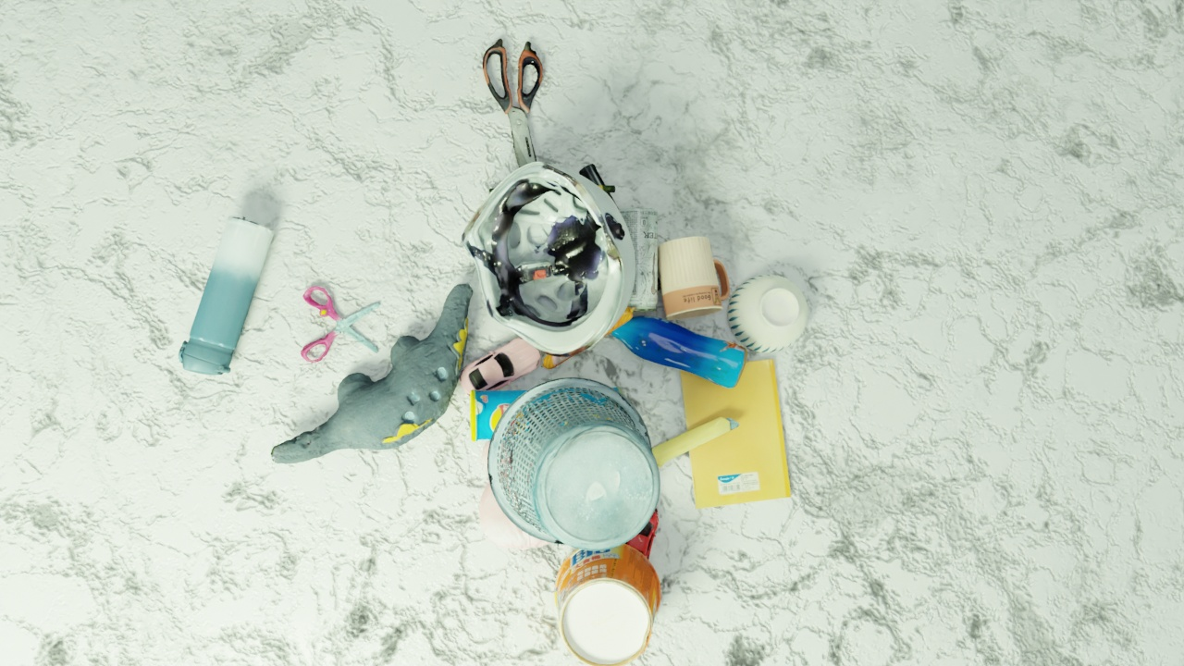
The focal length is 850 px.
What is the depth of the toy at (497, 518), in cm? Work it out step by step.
Opposite edges: (487, 482), (547, 545)
Physical size ≈ 12.1 cm
Apparent size = √((547 − 487)² + (545 − 482)²) = 87 px
Depth = focal length × physical size / apparent size = 850 × 12.1 / 87 = 118.2 cm
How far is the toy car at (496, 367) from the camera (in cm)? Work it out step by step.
Opposite edges: (463, 388), (536, 348)
Physical size ≈ 11.8 cm
Apparent size = √((536 − 463)² + (388 − 348)²) = 83 px
Depth = focal length × physical size / apparent size = 850 × 11.8 / 83 = 120.8 cm
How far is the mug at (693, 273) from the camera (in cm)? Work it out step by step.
Opposite edges: (694, 236), (693, 316)
Physical size ≈ 11.7 cm
Apparent size = √((694 − 693)² + (316 − 236)²) = 80 px
Depth = focal length × physical size / apparent size = 850 × 11.7 / 80 = 124.3 cm
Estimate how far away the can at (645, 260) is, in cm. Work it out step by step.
Opposite edges: (640, 208), (647, 312)
Physical size ≈ 14.8 cm
Apparent size = √((647 − 640)² + (312 − 208)²) = 104 px
Depth = focal length × physical size / apparent size = 850 × 14.8 / 104 = 121.0 cm
